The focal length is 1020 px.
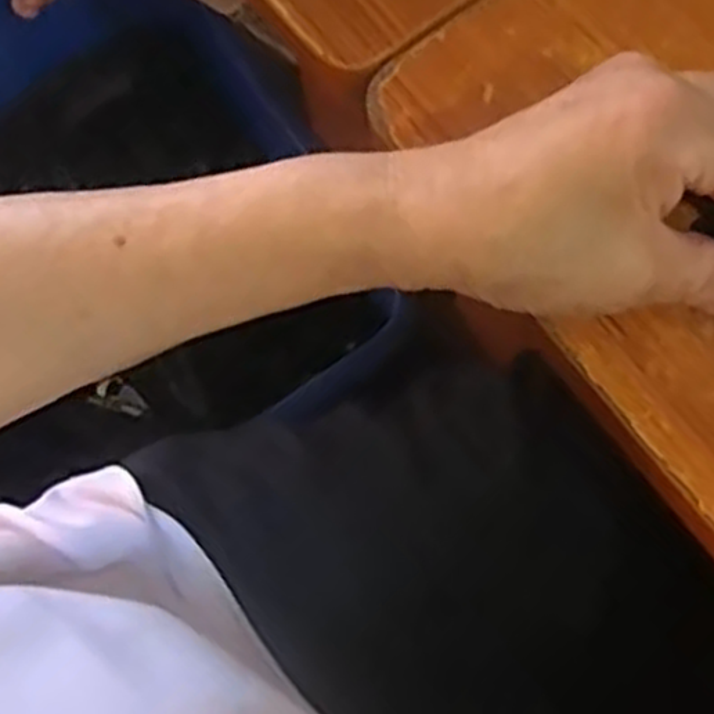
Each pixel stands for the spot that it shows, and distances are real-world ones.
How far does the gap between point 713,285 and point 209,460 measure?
22.7 centimetres

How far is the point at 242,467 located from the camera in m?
0.447

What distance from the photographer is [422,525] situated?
444 mm

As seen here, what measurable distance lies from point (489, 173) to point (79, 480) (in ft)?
0.842

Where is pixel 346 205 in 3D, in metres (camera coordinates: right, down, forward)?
(-0.003, -0.045, 0.302)

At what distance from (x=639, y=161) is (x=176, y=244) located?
0.461ft

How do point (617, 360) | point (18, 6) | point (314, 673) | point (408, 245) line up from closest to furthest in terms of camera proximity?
point (408, 245), point (617, 360), point (314, 673), point (18, 6)

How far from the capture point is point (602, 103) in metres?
0.288

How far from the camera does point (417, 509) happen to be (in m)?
0.445

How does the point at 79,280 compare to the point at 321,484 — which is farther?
the point at 321,484

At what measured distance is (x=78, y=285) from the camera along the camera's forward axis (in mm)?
320

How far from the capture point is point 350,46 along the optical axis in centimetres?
36.7

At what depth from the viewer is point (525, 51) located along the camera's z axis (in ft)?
1.187

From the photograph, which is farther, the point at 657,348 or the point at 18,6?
the point at 18,6

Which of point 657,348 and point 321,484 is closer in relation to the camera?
point 657,348

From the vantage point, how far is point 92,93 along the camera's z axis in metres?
0.833

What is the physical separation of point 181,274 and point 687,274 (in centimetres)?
15.7

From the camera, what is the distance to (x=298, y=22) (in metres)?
0.371

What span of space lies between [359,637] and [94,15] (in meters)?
0.557

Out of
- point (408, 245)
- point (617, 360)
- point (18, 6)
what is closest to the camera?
point (408, 245)

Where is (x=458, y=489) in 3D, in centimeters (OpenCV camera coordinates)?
(4.4, 5.6, 44.3)

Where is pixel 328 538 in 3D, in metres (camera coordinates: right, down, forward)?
(-0.011, 0.076, 0.445)
